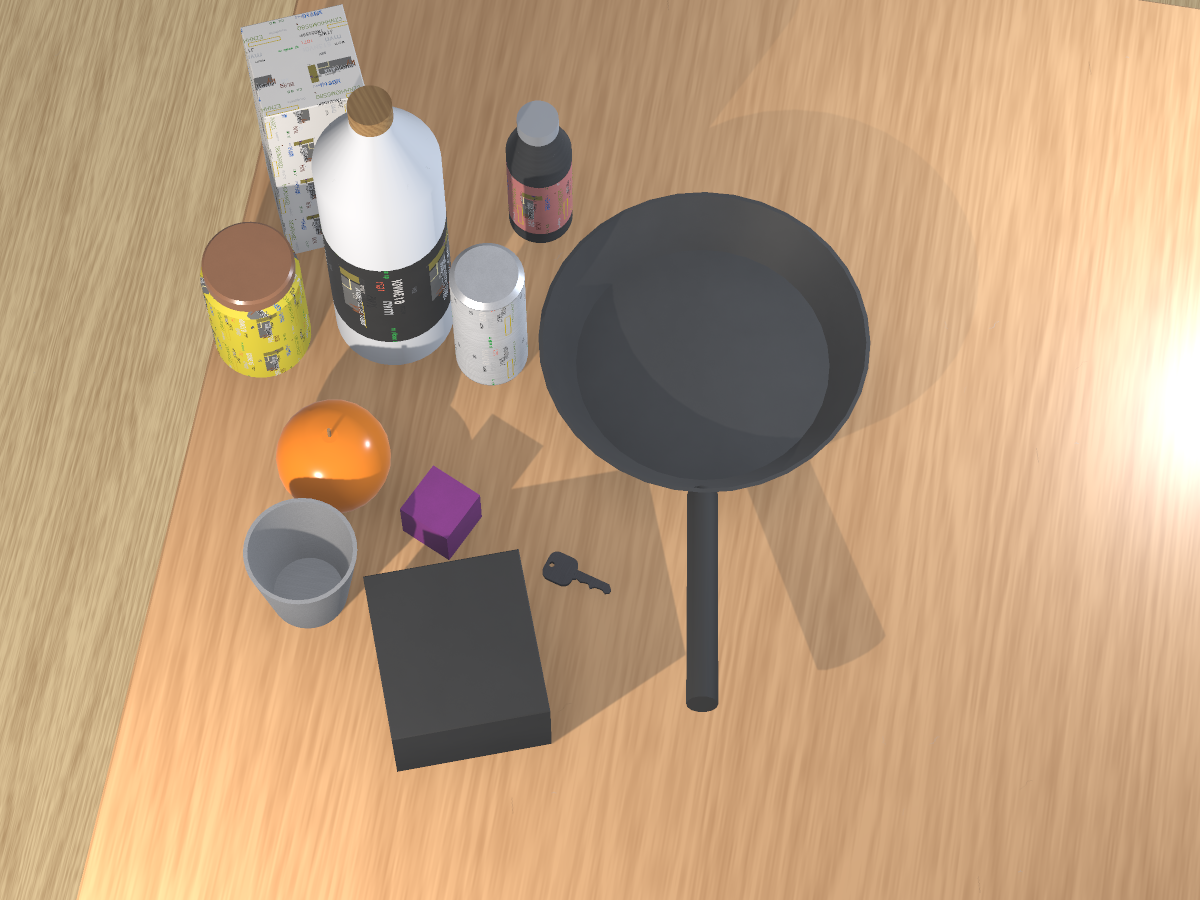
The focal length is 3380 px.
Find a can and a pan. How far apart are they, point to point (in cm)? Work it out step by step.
Can: at (489, 313), depth ≈ 236.0 cm
Pan: at (704, 363), depth ≈ 247.9 cm
Gap across the image ≈ 15.7 cm
Depth gap = 247.9 - 236.0 = 11.9 cm
Total distance = √(gap across the image² + depth gap²) = √(15.7² + 11.9²) = 19.7 cm
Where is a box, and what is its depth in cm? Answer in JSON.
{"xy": [299, 105], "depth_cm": 232.8}
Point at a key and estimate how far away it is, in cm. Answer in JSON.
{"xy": [569, 572], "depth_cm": 241.4}
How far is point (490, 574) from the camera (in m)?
2.341
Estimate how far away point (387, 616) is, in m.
2.329
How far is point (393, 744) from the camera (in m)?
2.303
